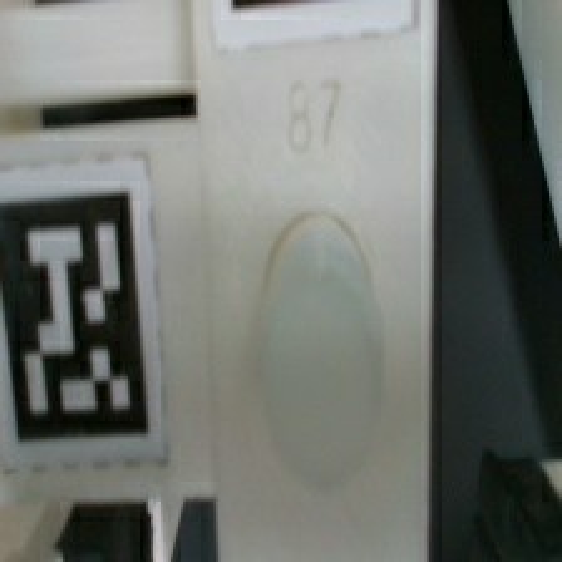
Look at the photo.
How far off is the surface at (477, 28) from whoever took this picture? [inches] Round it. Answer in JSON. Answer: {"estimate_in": 6}
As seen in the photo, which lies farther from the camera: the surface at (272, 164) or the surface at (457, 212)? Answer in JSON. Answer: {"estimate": "surface at (457, 212)"}
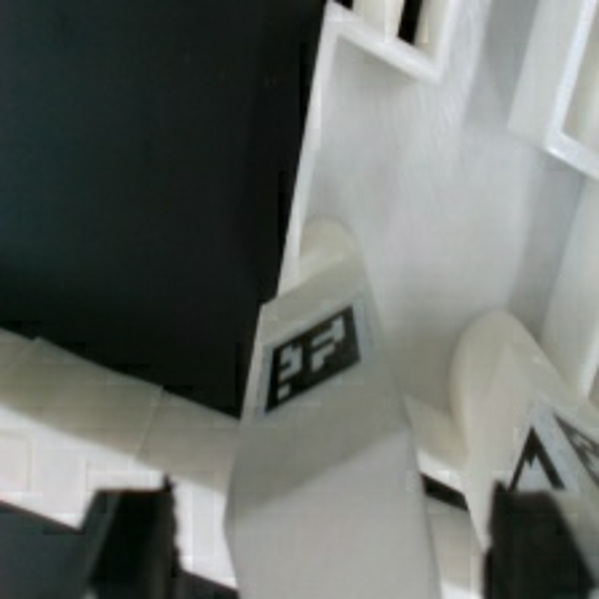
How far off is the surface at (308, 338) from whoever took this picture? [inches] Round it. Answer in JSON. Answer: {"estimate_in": 4}
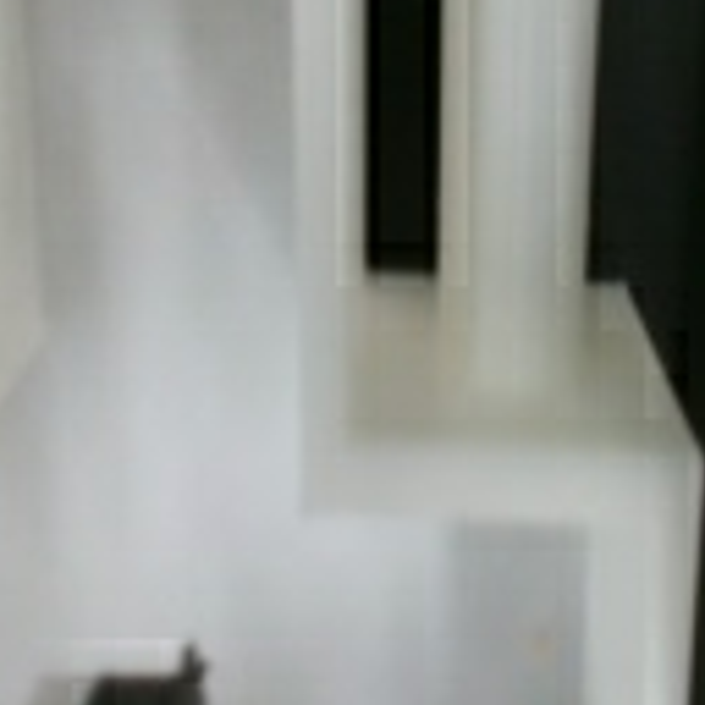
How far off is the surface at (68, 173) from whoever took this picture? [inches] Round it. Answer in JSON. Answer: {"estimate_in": 4}
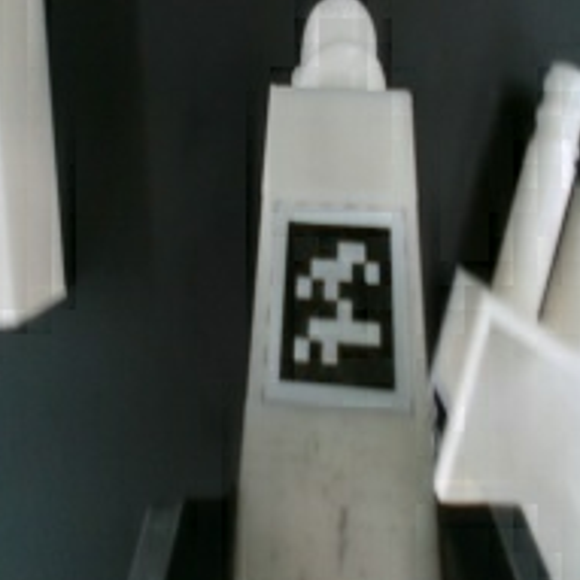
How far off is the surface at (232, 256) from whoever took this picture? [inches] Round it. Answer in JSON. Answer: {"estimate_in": 7}
